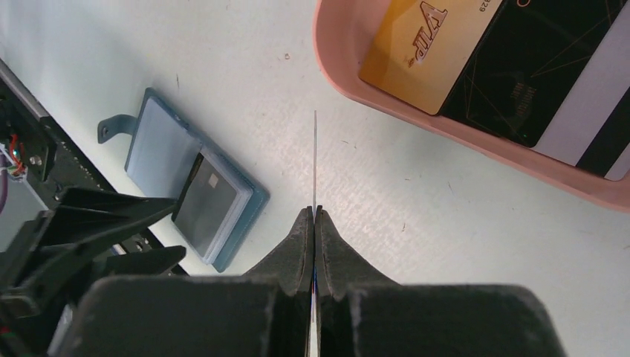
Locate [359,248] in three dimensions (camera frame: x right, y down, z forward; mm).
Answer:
(30, 52, 236)

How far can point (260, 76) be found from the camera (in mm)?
242

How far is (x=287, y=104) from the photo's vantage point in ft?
0.775

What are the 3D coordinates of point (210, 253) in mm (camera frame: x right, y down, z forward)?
(-98, 68, 292)

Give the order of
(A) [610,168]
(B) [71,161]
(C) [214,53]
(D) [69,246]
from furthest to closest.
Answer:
(B) [71,161]
(C) [214,53]
(D) [69,246]
(A) [610,168]

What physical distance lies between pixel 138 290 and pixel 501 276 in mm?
213

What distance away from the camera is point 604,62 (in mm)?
151

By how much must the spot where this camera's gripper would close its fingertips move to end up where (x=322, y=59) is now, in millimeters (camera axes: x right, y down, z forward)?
(4, -80, 22)

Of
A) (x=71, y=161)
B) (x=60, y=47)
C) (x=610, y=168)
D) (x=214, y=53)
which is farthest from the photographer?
(x=71, y=161)

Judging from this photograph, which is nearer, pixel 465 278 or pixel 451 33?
pixel 451 33

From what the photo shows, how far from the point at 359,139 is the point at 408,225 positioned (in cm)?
6.6

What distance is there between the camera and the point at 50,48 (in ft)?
1.196

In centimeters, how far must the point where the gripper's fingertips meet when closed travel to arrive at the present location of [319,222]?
2.8

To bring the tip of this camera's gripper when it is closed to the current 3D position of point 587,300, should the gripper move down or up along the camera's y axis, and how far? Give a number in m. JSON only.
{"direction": "down", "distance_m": 0.051}

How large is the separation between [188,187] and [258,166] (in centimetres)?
7.6

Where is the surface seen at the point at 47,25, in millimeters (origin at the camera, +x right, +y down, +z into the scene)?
(-304, -172, 357)

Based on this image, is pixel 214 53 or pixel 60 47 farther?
pixel 60 47

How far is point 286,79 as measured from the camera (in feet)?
0.761

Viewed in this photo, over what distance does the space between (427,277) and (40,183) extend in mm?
512

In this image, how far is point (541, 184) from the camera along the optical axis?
0.570 ft

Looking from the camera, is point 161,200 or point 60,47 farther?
point 60,47

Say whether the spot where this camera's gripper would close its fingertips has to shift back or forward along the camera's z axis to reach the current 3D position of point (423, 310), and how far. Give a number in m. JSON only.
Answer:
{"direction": "back", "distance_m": 0.118}

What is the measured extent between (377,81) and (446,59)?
41mm

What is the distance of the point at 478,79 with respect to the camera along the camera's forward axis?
0.176m

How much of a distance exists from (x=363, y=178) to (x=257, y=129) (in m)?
0.094

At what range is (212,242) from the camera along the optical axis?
0.287 m

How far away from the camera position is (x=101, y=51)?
0.323m
